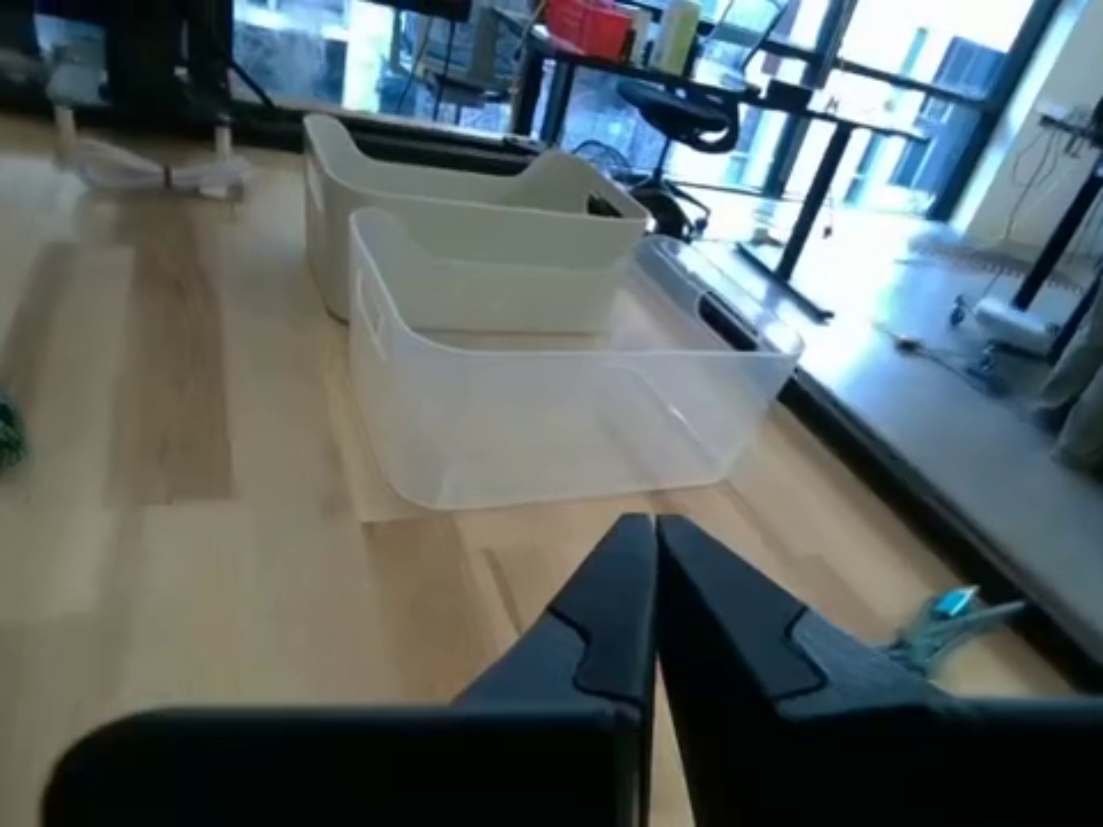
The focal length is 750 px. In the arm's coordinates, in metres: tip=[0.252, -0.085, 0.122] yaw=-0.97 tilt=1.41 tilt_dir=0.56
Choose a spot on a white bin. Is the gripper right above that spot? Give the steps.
White bin: pixel (554, 387)
Spot straight below the gripper: below the picture
Error right in the picture ≈ -0.010 m
Error up in the picture ≈ 0.171 m
Picture right, in the arm's axes = (cos(yaw), sin(yaw)) = (cos(-0.97), sin(-0.97)) = (0.565, -0.825)
Picture up, in the arm's axes = (-sin(yaw), cos(yaw)) = (0.825, 0.565)
Move = error right · picture right + error up · picture up = -0.010 · (0.565, -0.825) + 0.171 · (0.825, 0.565) = (0.135, 0.105) m
Target = tip + move = (0.252, -0.085) + (0.135, 0.105) = (0.387, 0.020) m
Length of the move = √(0.135² + 0.105²) = 0.171 m
Lined up (within 0.02 m)? 0.171 ≥ 0.02, so no
